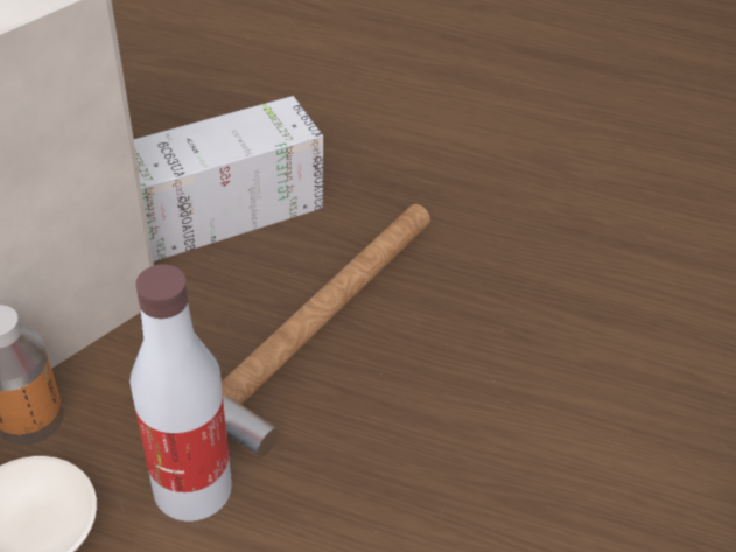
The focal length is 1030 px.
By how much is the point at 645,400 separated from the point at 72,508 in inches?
18.58

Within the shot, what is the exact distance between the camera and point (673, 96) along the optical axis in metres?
1.17

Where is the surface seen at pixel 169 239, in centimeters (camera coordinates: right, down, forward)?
(-18.2, -3.3, 95.0)

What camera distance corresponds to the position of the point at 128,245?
857mm

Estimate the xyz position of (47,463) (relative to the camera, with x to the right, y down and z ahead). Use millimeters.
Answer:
(-242, 142, 776)

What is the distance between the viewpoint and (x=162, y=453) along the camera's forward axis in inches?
28.04

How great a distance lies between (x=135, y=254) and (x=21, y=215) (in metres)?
0.13

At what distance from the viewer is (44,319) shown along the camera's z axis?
0.83 meters

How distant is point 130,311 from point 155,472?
20.7cm

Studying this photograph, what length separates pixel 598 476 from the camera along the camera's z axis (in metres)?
0.82

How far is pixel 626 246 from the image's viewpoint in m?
1.00

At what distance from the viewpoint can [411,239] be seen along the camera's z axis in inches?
38.47

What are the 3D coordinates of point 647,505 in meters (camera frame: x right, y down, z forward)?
(0.218, 0.179, 0.801)

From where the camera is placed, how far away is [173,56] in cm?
118.4

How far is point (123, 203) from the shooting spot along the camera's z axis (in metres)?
0.82
